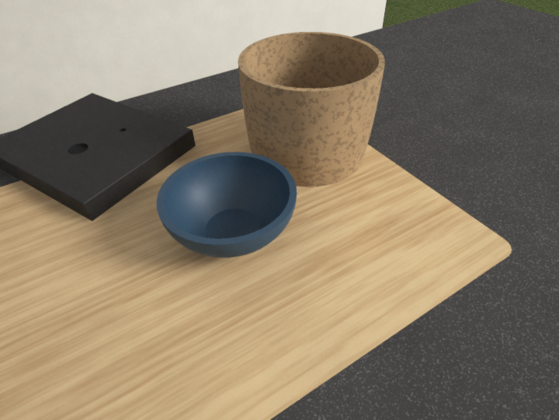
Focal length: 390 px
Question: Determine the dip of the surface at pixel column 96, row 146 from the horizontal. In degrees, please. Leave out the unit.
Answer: 0

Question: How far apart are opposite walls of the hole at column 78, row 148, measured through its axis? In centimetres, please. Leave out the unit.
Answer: 1.7

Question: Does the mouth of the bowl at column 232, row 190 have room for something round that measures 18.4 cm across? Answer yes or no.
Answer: no

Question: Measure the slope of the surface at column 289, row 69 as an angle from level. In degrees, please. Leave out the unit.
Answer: 88

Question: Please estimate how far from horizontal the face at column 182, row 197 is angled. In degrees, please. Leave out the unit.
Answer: 61

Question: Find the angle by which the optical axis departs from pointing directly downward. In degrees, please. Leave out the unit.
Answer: 46

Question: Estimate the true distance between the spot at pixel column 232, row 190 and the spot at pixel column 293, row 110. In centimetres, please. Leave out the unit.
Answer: 7.9

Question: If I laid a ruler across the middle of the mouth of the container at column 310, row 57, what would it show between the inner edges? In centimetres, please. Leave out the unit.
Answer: 10.4

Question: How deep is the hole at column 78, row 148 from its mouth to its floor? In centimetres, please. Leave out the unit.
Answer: 0.4

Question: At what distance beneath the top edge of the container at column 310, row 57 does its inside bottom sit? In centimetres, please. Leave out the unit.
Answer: 8.5

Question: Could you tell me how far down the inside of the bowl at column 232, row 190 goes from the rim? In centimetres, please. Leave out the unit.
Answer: 3.5

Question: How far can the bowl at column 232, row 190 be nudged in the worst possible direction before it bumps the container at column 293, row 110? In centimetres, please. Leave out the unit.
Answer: 1.4

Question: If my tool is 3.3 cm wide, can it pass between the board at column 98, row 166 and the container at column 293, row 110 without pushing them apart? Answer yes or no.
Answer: yes

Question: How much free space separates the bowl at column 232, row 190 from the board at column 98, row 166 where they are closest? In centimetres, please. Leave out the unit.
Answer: 5.3

